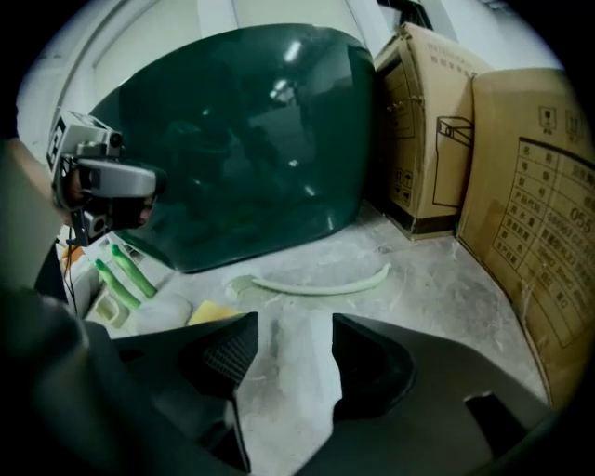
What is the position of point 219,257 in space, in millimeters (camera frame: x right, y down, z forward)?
(-225, 48, 369)

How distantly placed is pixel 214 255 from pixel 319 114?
1.383 feet

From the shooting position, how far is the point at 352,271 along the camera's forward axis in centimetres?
30.0

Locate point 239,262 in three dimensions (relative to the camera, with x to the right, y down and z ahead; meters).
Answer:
(-0.179, 0.068, 0.402)

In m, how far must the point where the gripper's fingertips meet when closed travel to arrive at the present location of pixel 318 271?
0.224

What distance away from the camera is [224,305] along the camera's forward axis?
28.4cm

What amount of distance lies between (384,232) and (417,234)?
96mm

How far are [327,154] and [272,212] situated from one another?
0.179m

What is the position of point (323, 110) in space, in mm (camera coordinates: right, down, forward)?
(48, -247, 208)

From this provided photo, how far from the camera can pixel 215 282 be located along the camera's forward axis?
35.2 centimetres

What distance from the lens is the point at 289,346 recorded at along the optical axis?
0.196 m

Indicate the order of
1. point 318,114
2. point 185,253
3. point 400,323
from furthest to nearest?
point 185,253 > point 318,114 > point 400,323

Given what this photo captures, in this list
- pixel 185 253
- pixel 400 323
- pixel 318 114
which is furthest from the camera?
pixel 185 253

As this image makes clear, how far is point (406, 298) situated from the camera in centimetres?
21.4

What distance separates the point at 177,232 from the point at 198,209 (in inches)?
3.92

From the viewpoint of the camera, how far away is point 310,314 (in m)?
0.237

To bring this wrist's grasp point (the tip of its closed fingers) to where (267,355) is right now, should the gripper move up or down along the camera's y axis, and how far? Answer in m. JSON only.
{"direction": "down", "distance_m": 0.134}

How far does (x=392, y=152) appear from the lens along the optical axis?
333mm

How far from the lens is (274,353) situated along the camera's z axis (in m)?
0.189

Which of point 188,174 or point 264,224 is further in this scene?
point 264,224

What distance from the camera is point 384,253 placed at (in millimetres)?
318

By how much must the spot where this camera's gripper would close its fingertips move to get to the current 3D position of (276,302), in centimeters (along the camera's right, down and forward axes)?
(-3.8, 7.4, 16.4)

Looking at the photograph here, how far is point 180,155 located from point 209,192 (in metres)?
0.095

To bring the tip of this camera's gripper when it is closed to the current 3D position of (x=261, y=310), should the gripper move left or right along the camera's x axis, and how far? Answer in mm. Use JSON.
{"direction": "left", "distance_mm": 67}

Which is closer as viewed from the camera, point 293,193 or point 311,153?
point 311,153

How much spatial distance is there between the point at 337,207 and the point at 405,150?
0.790 ft

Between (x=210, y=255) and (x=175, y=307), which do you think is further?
(x=210, y=255)
